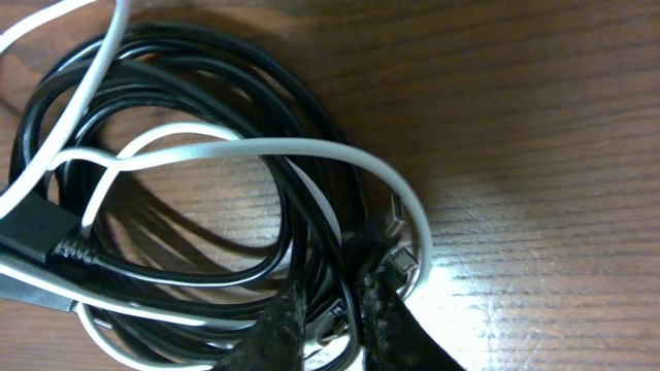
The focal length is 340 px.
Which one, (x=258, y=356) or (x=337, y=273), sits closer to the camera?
(x=258, y=356)

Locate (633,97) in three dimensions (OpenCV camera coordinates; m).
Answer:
(0.078, -0.022, 0.084)

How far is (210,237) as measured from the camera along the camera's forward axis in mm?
120

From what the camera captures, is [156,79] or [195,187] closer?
[156,79]

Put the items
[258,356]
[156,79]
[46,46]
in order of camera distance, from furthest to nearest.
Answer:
1. [46,46]
2. [156,79]
3. [258,356]

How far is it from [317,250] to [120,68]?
7.7 centimetres

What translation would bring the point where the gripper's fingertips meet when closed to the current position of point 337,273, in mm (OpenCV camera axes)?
(3, -9, 4)

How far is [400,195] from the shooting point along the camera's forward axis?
0.094 m

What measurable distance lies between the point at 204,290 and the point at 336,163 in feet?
0.232

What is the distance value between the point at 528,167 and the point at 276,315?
7.8 centimetres

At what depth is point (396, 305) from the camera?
7.5 centimetres

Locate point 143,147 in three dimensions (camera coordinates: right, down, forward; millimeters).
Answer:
(-62, -12, 113)

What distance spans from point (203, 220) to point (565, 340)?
0.126 metres

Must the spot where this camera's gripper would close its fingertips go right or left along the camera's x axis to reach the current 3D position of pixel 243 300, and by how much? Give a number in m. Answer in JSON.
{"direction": "left", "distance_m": 0.030}

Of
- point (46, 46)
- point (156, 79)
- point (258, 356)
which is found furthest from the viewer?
point (46, 46)

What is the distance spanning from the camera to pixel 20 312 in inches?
5.97

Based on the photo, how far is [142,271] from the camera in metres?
0.111

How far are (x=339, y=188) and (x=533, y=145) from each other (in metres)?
0.056

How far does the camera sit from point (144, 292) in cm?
12.6

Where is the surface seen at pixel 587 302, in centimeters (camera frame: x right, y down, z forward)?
(7.9, 3.6, 10.1)

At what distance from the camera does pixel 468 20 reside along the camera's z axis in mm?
87

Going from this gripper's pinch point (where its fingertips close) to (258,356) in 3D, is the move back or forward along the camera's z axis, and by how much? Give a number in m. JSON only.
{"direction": "back", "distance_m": 0.038}

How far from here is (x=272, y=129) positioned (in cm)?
9.8

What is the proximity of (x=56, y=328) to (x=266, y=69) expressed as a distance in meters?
0.154

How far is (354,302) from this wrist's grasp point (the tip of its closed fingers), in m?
0.009

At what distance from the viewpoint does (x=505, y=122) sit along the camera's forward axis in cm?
9.2
